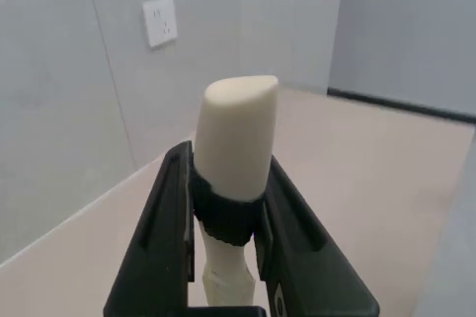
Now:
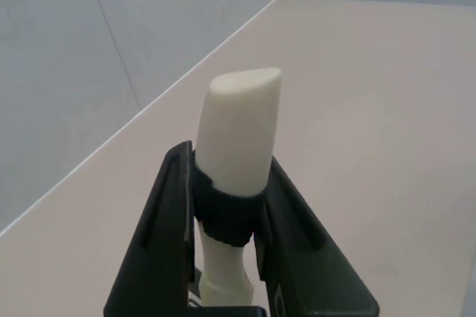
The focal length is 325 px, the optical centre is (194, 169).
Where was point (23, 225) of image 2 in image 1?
[15, 257]
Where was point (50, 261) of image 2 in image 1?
[37, 292]
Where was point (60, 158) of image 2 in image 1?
[59, 199]
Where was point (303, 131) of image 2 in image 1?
hidden
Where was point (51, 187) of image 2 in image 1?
[47, 224]
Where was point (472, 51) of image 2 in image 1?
[425, 145]
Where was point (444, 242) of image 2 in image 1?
[384, 308]
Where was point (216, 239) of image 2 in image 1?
on the gripper
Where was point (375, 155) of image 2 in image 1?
[335, 226]
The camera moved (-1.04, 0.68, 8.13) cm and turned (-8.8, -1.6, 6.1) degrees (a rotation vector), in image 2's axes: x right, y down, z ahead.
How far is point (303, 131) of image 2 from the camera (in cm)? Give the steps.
Same point in image 1: hidden, so can't triangulate
Depth ≈ 60.3 cm
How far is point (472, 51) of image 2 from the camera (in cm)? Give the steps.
Same point in image 1: (425, 145)
Lens distortion: too large to triangulate
Depth ≈ 69.6 cm
